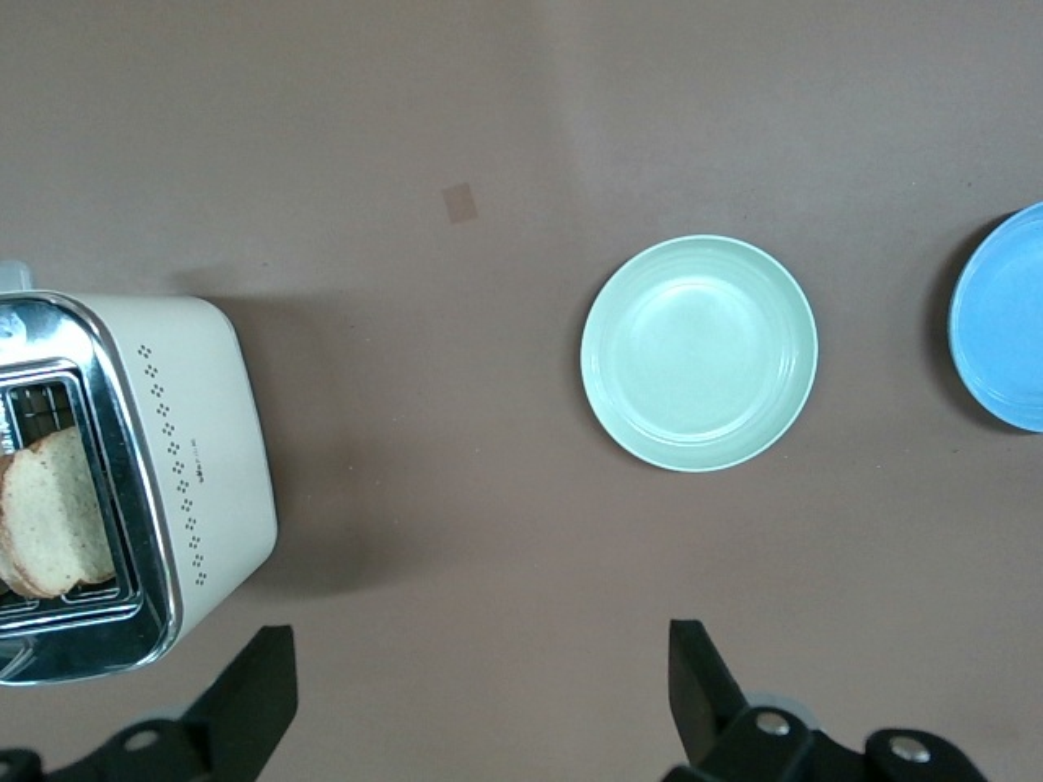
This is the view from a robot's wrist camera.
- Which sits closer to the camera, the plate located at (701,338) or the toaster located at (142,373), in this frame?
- The toaster.
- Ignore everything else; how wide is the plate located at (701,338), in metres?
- About 0.198 metres.
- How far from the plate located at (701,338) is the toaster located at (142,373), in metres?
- About 0.421 metres.
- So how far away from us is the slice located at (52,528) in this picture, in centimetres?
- About 38.5 centimetres.
